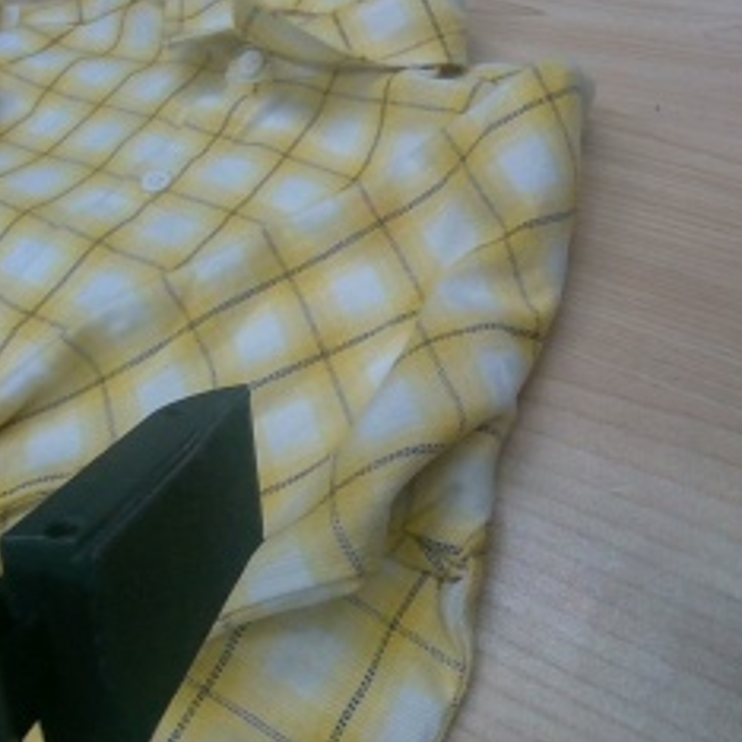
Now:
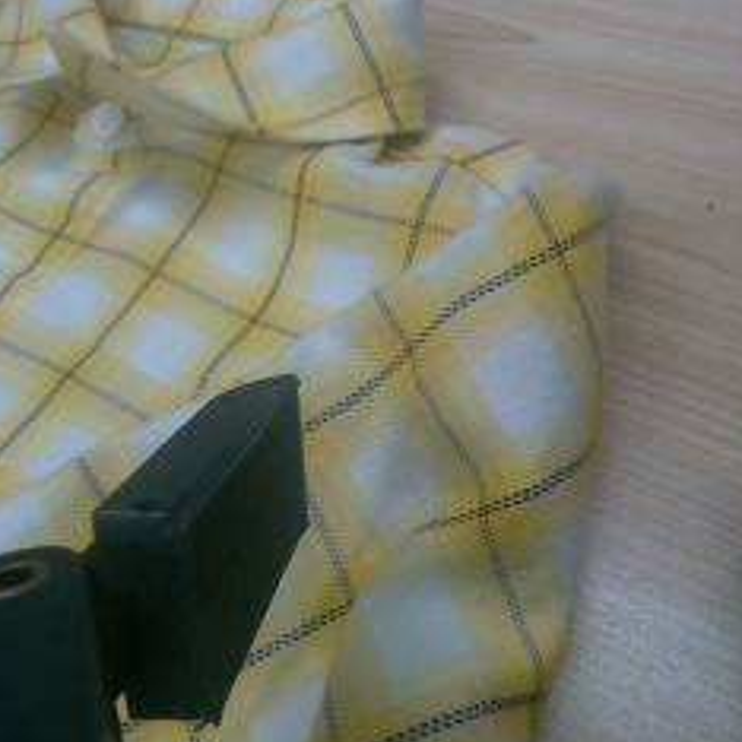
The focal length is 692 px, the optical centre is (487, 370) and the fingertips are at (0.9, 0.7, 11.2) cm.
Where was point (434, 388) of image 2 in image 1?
[477, 177]
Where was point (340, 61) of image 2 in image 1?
[411, 17]
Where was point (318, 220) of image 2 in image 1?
[398, 115]
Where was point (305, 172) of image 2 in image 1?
[390, 85]
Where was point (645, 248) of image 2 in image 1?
[612, 132]
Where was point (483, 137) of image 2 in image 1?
[505, 66]
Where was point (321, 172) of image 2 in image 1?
[401, 83]
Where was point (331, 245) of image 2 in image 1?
[406, 131]
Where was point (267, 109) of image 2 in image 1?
[363, 47]
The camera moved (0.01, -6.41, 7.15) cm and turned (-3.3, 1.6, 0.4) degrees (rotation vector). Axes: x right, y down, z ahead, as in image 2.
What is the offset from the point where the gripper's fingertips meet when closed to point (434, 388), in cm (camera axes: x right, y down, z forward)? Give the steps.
Match in image 1: (477, 177)
Lens distortion: small
With the camera's turn undone = (477, 177) rotated by (3.3, -1.6, -0.4) degrees = (456, 133)
Parallax in y = 133 − 388 = -255 px
Pixels from centre = 133 − 370 = -237 px
Depth = (focal length × move down − pixels from centre × move ahead) ÷ parallax = (692 × (-6.41) − (-237) × 7.15) ÷ (-255) = (-4435.72 − (-1694.55)) ÷ (-255) = -2741.17 ÷ (-255) = 10.7 cm
Right of the camera = (x − centre x) × depth ÷ focal length = (434 − 487) × 10.7 ÷ 692 = -0.8 cm
Down from the camera = (y − centre y) × depth ÷ focal length = (388 − 370) × 10.7 ÷ 692 = 0.3 cm
Offset = (right, down, depth) − fingertips = (-0.8, 0.3, 10.7) − (0.9, 0.7, 11.2) = (-1.7, -0.4, -0.5) cm
Would the fingertips close on that exact spot? yes
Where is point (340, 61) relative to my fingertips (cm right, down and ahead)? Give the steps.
Match in image 1: (411, 17)
Lens distortion: small
With the camera's turn undone = (411, 17) rotated by (3.3, -1.6, -0.4) degrees = (386, -36)
Parallax in y = -36 − 61 = -97 px
Pixels from centre = -36 − 370 = -406 px
Depth = (focal length × move down − pixels from centre × move ahead) ÷ parallax = (692 × (-6.41) − (-406) × 7.15) ÷ (-97) = (-4435.72 − (-2902.9)) ÷ (-97) = -1532.82 ÷ (-97) = 15.8 cm
Right of the camera = (x − centre x) × depth ÷ focal length = (340 − 487) × 15.8 ÷ 692 = -3.4 cm
Down from the camera = (y − centre y) × depth ÷ focal length = (61 − 370) × 15.8 ÷ 692 = -7.1 cm
Offset = (right, down, depth) − fingertips = (-3.4, -7.1, 15.8) − (0.9, 0.7, 11.2) = (-4.3, -7.8, 4.6) cm
Would the fingertips close on that exact spot? no
